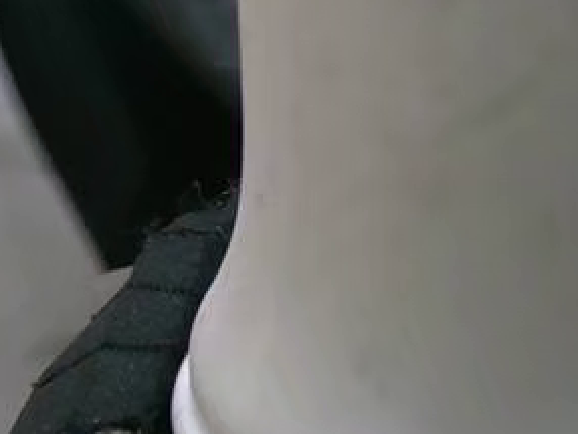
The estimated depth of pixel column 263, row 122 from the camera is 6.6 cm.
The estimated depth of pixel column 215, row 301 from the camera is 6.8 cm.
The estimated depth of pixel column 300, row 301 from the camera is 6.3 cm.
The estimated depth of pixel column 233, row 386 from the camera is 6.4 cm.
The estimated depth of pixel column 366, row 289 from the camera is 6.1 cm.
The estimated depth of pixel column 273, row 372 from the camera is 6.3 cm.
